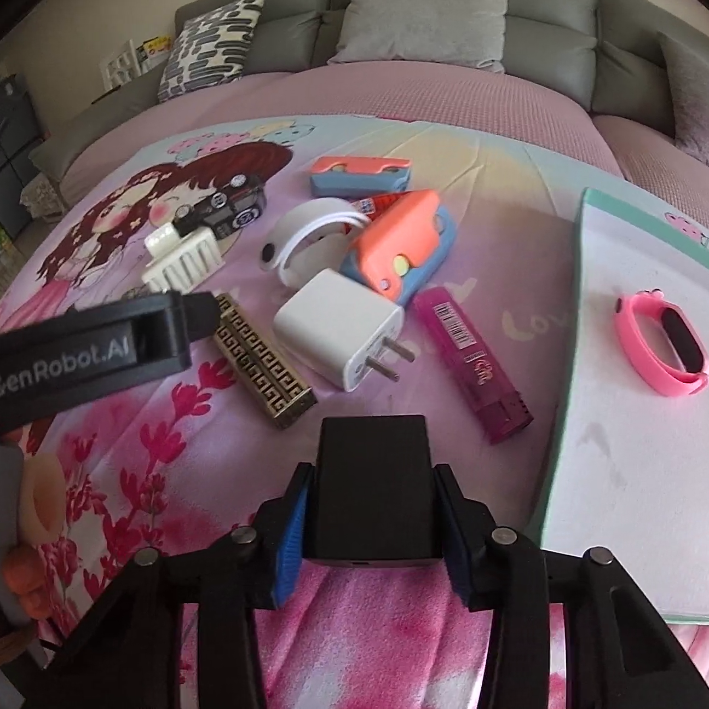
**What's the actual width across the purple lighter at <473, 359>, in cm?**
2.0 centimeters

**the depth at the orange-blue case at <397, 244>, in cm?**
15.1 centimeters

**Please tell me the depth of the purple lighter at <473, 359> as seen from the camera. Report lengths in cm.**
13.8 centimeters

